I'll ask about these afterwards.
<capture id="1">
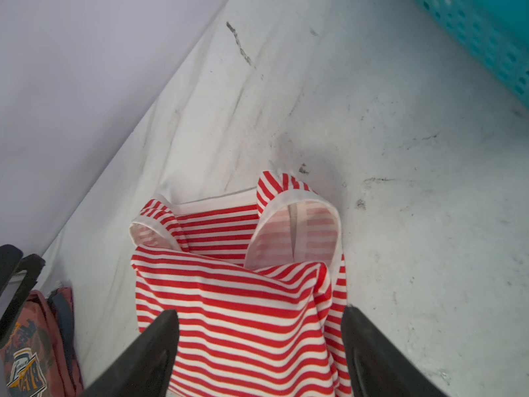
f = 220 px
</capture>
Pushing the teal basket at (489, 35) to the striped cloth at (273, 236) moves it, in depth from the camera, farther
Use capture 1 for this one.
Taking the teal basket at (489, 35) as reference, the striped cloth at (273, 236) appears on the left side in the photo.
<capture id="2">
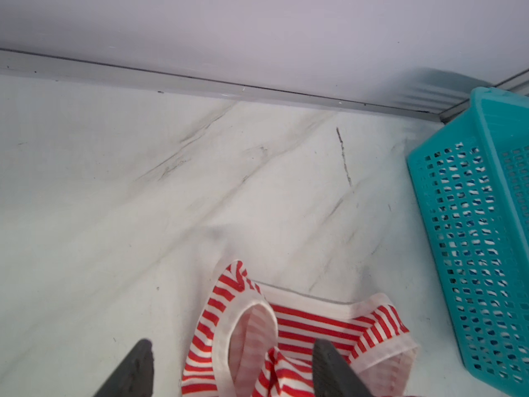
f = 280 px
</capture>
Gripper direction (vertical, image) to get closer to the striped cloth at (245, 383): down.
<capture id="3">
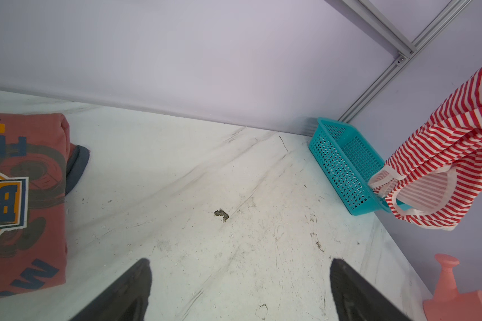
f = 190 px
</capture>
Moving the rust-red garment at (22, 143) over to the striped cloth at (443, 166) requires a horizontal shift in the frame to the right.
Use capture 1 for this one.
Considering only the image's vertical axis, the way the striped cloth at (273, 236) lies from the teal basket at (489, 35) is down.
